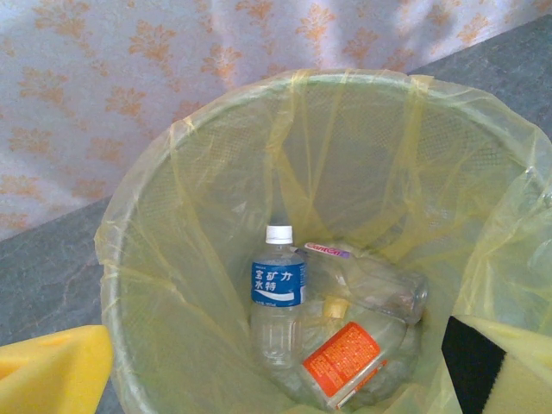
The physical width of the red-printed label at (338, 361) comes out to 0.045 metres.
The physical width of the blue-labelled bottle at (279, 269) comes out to 0.058 metres.
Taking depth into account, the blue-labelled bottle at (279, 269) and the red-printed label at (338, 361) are 0.114 metres apart.
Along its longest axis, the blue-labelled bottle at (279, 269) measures 0.159 metres.
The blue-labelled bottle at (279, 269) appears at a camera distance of 0.371 metres.
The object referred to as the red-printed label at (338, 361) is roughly 0.074 metres long.
